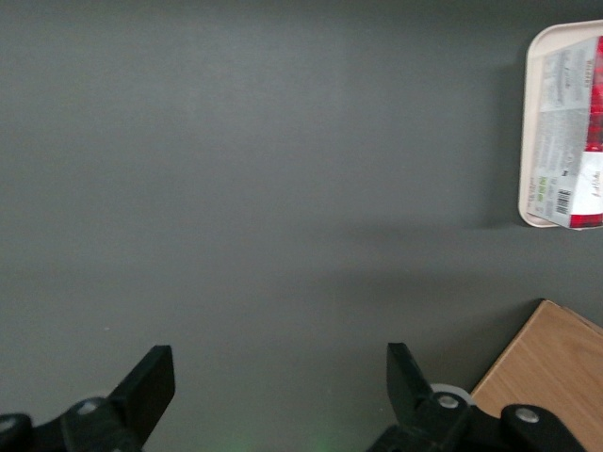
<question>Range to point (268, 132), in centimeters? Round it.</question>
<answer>52 cm</answer>
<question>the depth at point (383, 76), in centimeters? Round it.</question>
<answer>50 cm</answer>
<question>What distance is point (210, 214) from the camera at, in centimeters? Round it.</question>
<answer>56 cm</answer>
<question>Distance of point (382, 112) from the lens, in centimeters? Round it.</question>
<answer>51 cm</answer>
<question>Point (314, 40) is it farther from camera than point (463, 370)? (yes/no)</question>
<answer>no</answer>
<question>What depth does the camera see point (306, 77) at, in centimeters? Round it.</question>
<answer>50 cm</answer>
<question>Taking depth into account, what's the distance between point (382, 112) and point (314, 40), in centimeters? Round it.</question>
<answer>13 cm</answer>
